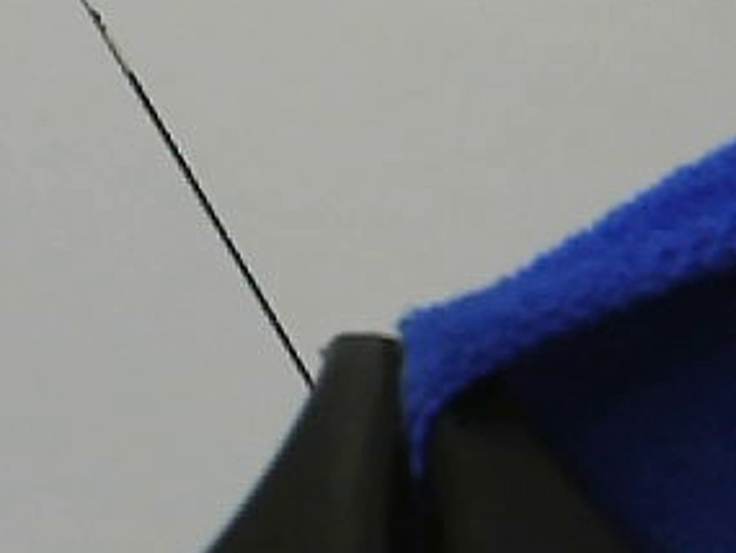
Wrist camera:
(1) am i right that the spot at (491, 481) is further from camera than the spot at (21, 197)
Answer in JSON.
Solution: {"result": false}
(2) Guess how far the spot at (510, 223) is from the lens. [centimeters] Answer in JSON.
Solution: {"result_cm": 83.5}
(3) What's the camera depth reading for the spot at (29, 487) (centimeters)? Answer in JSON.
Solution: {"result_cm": 81.8}
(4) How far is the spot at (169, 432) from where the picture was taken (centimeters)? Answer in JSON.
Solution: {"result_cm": 82.3}
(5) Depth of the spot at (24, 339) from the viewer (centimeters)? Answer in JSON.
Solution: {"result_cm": 79.1}
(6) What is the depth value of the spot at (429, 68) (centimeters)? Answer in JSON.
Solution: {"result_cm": 79.7}
